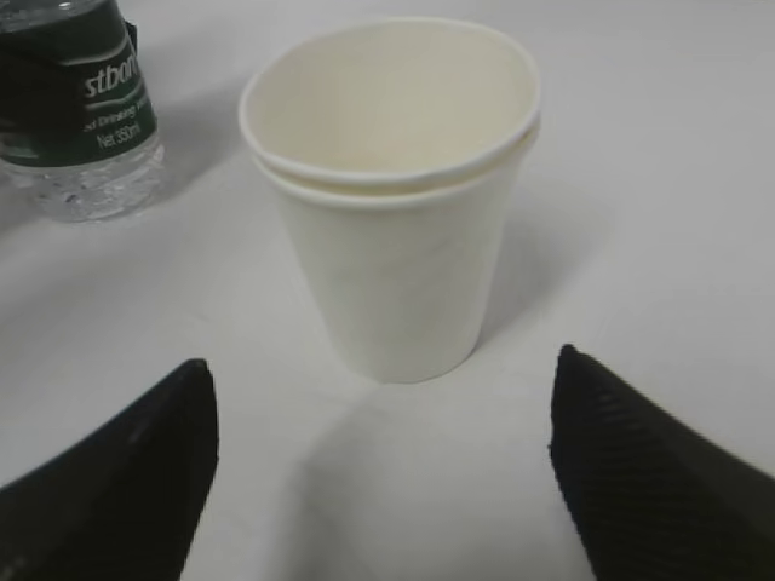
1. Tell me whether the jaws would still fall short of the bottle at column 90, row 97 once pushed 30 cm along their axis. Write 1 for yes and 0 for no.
0
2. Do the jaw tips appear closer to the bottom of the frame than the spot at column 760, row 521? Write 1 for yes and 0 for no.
0
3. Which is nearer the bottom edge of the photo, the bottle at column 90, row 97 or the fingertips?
the fingertips
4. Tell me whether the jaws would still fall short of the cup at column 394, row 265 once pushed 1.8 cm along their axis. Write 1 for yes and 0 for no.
1
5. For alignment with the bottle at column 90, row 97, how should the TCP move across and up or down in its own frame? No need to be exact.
11 cm to the left, then 4 cm up
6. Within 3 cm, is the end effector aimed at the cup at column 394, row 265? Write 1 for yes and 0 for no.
1
